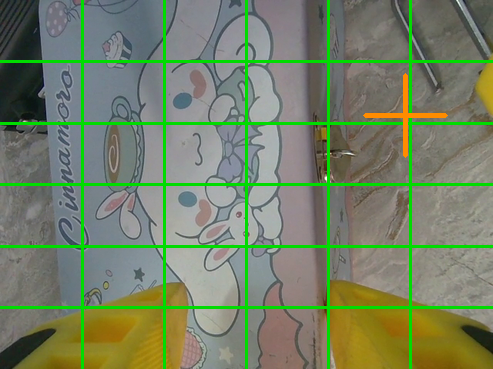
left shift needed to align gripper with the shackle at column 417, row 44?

Nope

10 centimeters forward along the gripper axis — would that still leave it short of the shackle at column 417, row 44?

Nope

